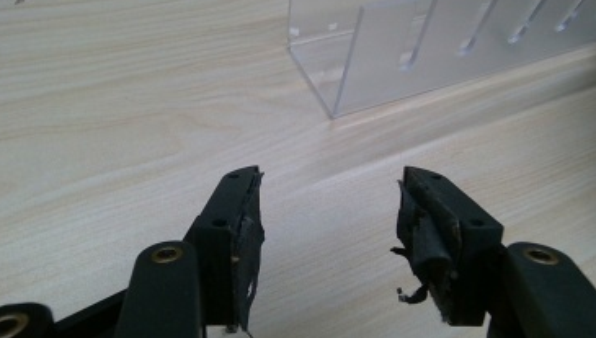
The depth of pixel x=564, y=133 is 21.4 centimetres.
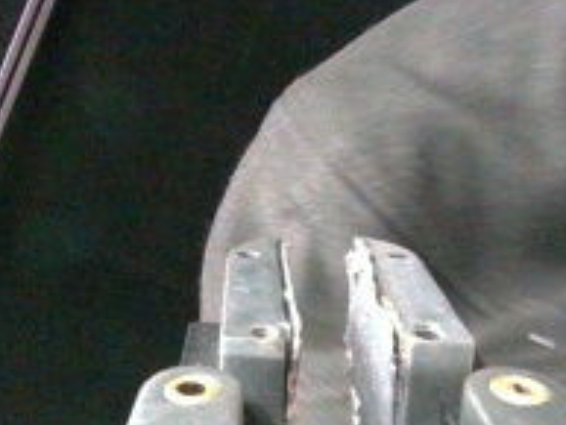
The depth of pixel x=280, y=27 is 126.0 centimetres.
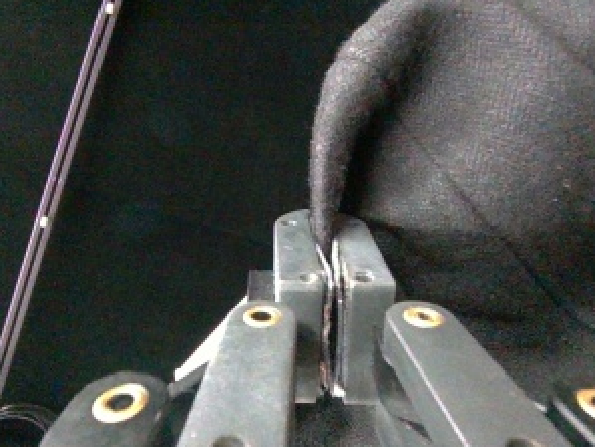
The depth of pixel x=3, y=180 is 101.7 centimetres.
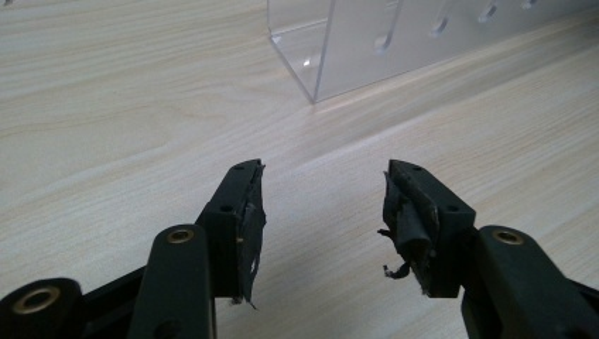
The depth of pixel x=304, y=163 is 16.4 centimetres.
